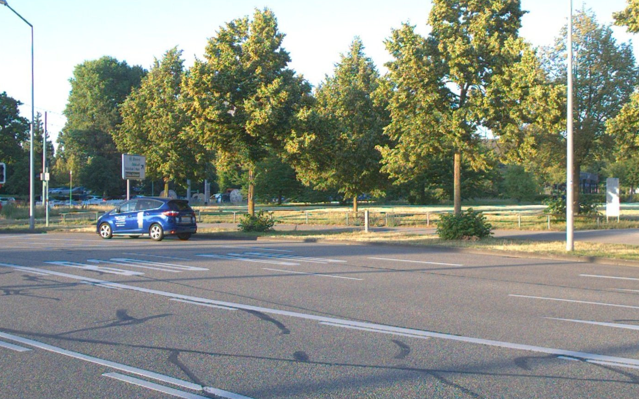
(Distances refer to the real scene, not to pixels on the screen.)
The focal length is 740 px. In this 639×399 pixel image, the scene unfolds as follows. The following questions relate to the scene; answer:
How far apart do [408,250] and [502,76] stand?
6.45 meters

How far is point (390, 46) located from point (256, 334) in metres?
17.6

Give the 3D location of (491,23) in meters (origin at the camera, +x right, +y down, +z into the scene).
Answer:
(5.86, -5.74, 25.48)

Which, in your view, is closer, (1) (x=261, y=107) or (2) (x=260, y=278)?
(2) (x=260, y=278)

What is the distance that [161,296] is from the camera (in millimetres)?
11617

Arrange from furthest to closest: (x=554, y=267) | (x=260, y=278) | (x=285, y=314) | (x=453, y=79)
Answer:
(x=453, y=79) > (x=554, y=267) > (x=260, y=278) > (x=285, y=314)

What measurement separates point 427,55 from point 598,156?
1137 centimetres

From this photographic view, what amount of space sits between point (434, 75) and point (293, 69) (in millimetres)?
9320

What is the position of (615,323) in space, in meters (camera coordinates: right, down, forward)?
(3.81, 1.52, 9.70)

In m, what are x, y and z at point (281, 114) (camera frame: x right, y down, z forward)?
(-1.63, -3.48, 31.78)

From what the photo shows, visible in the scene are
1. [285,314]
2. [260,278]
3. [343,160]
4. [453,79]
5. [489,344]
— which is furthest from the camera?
[343,160]

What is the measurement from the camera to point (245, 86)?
111 ft

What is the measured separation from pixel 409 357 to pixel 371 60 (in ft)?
110

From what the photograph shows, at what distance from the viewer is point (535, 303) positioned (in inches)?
450

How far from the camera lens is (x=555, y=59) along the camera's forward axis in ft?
109

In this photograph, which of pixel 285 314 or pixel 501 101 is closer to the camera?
pixel 285 314

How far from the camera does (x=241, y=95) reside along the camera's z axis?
105ft

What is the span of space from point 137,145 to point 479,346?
37958mm

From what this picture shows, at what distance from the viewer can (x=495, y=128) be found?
86.5 ft

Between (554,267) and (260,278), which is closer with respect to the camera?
(260,278)

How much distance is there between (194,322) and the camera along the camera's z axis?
9202 mm

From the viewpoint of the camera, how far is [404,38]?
971 inches

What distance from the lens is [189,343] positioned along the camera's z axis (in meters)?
7.94
